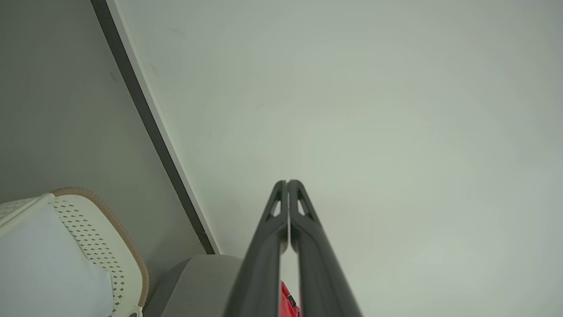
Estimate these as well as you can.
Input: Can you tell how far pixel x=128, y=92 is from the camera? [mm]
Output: 646 mm
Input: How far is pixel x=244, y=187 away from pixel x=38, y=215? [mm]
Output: 525 mm
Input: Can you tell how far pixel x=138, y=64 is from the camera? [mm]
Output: 606 mm
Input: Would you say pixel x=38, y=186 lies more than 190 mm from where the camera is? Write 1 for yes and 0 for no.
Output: 1
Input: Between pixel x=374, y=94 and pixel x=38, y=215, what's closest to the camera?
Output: Pixel x=38, y=215
